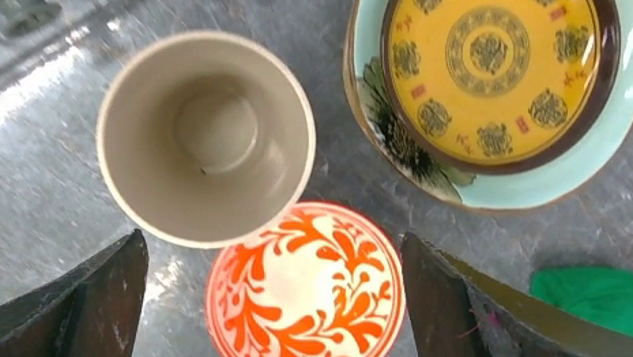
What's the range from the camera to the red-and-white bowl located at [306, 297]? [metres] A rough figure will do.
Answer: 0.35 metres.
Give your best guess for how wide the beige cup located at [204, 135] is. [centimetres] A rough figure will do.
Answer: 9 centimetres.
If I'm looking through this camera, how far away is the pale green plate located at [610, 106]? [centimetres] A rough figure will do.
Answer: 33 centimetres.
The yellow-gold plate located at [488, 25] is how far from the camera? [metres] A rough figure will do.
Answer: 0.33 metres.
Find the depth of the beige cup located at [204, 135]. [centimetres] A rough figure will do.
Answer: 34 centimetres.
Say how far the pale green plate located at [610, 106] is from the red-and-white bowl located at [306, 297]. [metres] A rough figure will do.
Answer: 0.23 metres.
